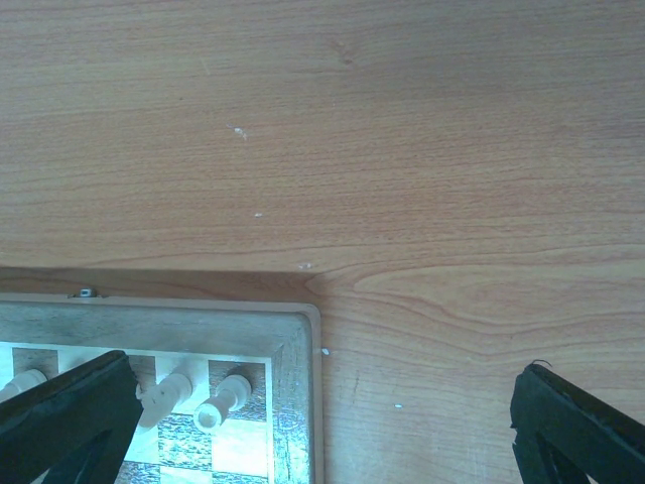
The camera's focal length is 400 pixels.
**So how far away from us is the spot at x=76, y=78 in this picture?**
Looking through the camera, the spot at x=76, y=78 is about 23.5 centimetres away.

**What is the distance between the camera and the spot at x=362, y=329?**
The spot at x=362, y=329 lies at roughly 21.0 centimetres from the camera.

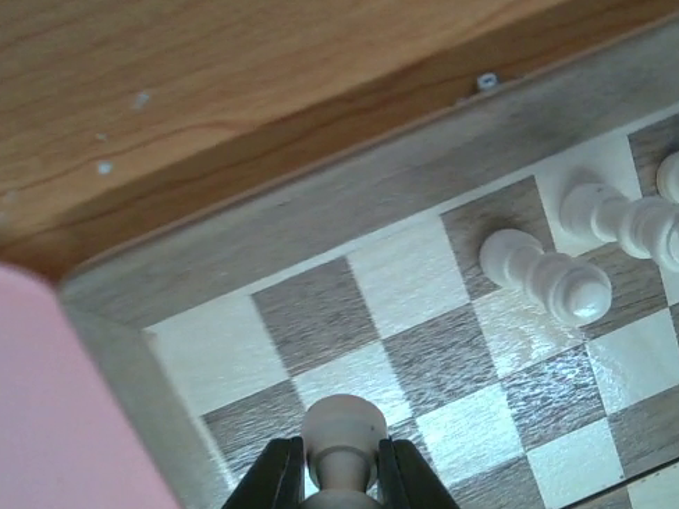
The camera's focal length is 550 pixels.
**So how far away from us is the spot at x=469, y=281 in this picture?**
Looking through the camera, the spot at x=469, y=281 is about 16.8 centimetres away.

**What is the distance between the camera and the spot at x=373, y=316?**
The spot at x=373, y=316 lies at roughly 16.7 centimetres from the camera.

